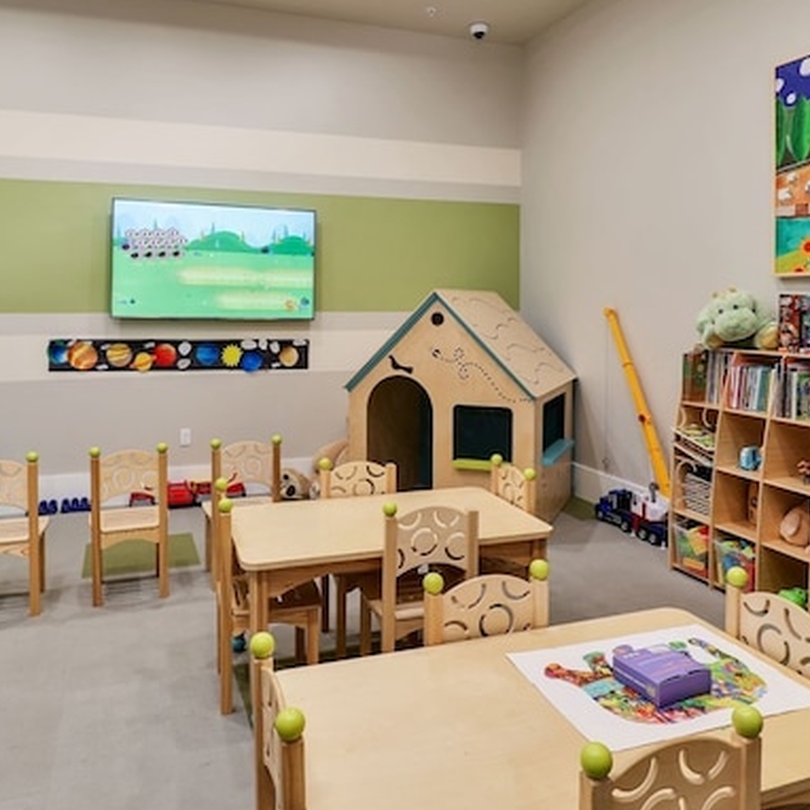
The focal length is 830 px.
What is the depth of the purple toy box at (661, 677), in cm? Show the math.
Edge pixels: (613, 675), (712, 677)
True span ≈ 19.3 cm
Span in the image = √((712 - 613)² + (677 - 675)²) = 99 px
Distance = focal length · true span / span in the image = 830 · 19.3 / 99 = 161.8 cm
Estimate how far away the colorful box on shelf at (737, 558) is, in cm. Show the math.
Edge pixels: (725, 535), (725, 584)
True span ≈ 23.1 cm
Span in the image = 584 - 535 = 49 px
Distance = focal length · true span / span in the image = 830 · 23.1 / 49 = 391.3 cm
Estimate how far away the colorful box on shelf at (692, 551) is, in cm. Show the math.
Edge pixels: (697, 523), (697, 579)
True span ≈ 28.6 cm
Span in the image = 579 - 523 = 56 px
Distance = focal length · true span / span in the image = 830 · 28.6 / 56 = 423.9 cm
